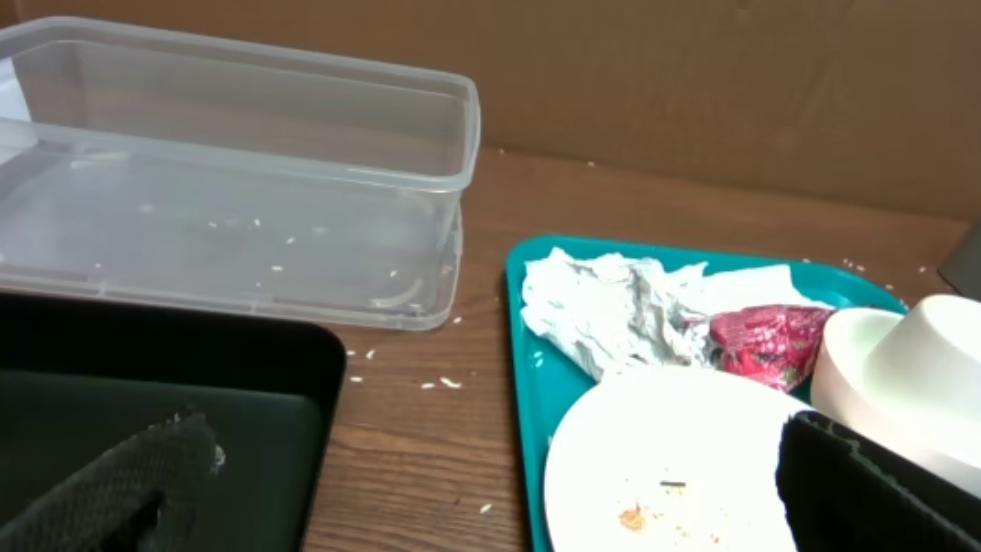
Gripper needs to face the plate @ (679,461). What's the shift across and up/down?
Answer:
Right: 8.9 centimeters, then down: 15.9 centimeters.
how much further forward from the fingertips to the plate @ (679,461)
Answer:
13.8 centimeters.
